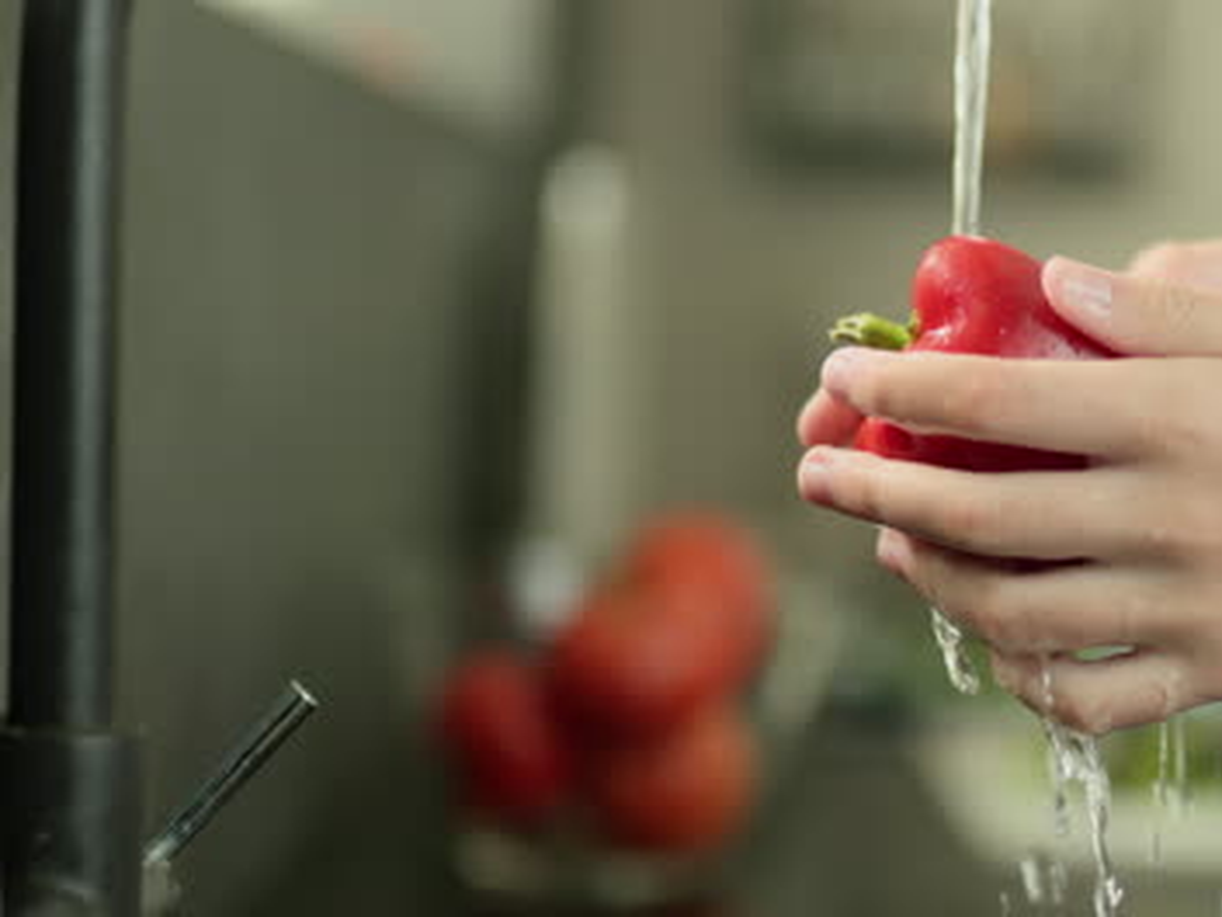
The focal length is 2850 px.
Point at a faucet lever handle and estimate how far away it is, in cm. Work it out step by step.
Position in the image: (230, 772)
Edges: (147, 866), (307, 692)
Apparent size = √((307 − 147)² + (866 − 692)²) = 236 px
Real size ≈ 5.7 cm
Depth = focal length × real size ÷ apparent size = 2850 × 5.7 ÷ 236 = 68.8 cm
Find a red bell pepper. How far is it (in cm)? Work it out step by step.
Position in the image: (970, 324)
Edges: (939, 463), (998, 244)
Apparent size = √((998 − 939)² + (463 − 244)²) = 227 px
Real size ≈ 5.7 cm
Depth = focal length × real size ÷ apparent size = 2850 × 5.7 ÷ 227 = 71.6 cm
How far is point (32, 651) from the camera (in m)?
0.647
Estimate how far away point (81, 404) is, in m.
0.645
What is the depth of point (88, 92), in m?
0.640
